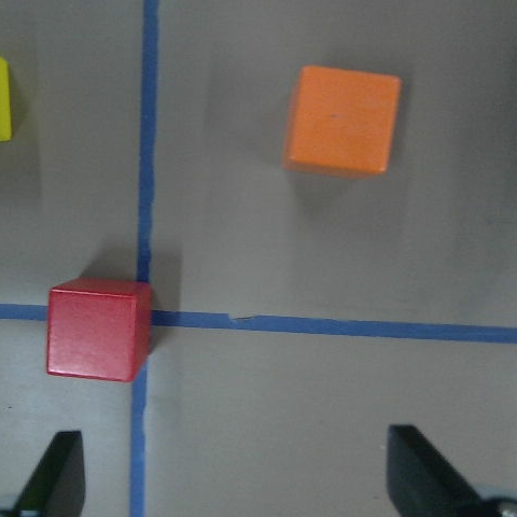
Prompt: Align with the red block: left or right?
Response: Left.

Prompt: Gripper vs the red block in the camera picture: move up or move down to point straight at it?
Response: Up.

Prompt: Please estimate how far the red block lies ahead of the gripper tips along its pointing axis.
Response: 11.1 centimetres.

